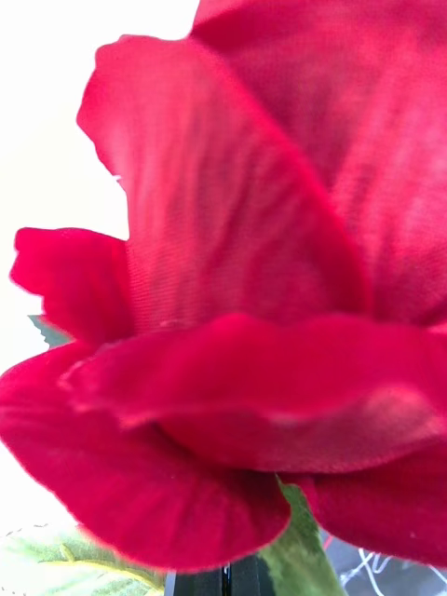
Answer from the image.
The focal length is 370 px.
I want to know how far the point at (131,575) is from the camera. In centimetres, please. approximately 27.7 centimetres
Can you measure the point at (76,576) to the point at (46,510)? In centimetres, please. approximately 5.4 centimetres
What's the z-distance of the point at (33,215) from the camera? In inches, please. approximately 8.7 inches
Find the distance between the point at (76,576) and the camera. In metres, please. approximately 0.267 metres
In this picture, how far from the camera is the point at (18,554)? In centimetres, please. approximately 26.3 centimetres
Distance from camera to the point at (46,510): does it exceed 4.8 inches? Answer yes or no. yes
